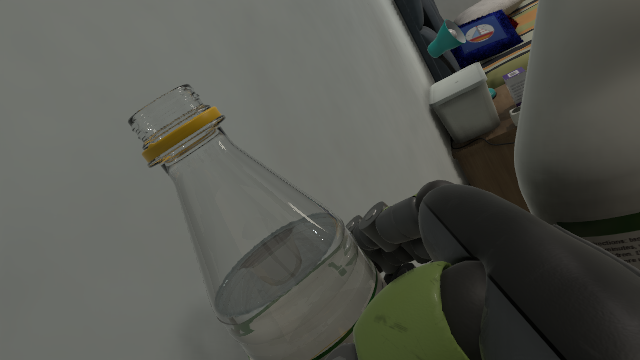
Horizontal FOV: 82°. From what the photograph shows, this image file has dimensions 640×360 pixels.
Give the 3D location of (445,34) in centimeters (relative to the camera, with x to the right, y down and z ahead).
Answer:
(45.7, -53.0, 135.2)

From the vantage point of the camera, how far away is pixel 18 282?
13.9cm

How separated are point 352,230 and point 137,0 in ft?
0.704

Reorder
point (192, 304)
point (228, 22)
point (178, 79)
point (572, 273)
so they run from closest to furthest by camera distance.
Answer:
1. point (572, 273)
2. point (192, 304)
3. point (178, 79)
4. point (228, 22)

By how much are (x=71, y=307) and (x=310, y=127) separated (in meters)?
0.289

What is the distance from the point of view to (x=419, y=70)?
1370mm

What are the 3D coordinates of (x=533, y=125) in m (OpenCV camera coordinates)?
(0.086, -0.022, 0.150)

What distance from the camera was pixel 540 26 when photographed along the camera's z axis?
139mm

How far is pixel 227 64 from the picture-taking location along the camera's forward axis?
315 millimetres

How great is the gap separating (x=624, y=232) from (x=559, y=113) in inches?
2.09

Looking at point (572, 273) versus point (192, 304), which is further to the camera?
point (192, 304)

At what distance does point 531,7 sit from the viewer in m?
2.264

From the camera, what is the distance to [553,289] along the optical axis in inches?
2.59

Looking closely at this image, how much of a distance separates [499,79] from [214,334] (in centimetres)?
166.3

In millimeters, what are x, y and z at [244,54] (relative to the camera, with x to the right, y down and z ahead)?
(-70, -117, 345)

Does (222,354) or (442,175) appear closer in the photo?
(222,354)

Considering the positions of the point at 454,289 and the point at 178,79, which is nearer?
the point at 454,289

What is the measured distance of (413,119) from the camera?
90.6 cm

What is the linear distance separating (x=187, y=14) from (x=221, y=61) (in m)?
0.043

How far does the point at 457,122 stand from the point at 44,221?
1189 mm

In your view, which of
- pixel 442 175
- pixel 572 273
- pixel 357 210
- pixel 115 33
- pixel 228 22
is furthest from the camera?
pixel 442 175

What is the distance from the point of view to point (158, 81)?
240 millimetres

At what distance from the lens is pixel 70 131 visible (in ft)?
0.584
